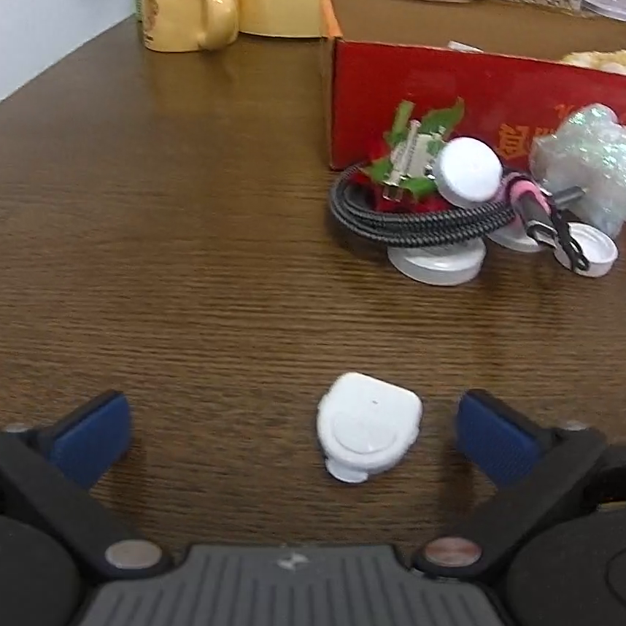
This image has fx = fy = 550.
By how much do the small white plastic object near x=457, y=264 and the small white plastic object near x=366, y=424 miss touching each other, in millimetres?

68

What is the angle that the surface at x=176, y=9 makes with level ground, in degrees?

89

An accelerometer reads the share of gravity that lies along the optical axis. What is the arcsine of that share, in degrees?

43

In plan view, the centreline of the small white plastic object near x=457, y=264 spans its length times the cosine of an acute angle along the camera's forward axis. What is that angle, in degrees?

82

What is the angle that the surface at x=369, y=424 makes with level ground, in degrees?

11

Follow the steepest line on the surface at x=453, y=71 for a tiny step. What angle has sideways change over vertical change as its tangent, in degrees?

1

